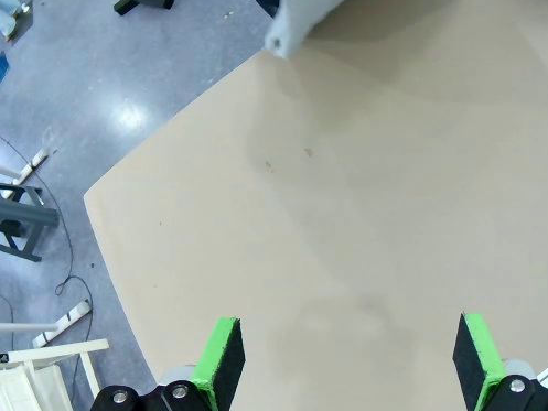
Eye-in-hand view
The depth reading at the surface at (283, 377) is 48 cm.
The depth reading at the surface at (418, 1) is 50 cm.
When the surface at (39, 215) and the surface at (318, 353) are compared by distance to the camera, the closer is the surface at (318, 353).
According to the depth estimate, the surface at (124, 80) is 187 cm from the camera.
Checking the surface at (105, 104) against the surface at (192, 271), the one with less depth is the surface at (192, 271).
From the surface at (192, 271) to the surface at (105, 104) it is 165 cm.
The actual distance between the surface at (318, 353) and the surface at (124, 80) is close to 182 cm.
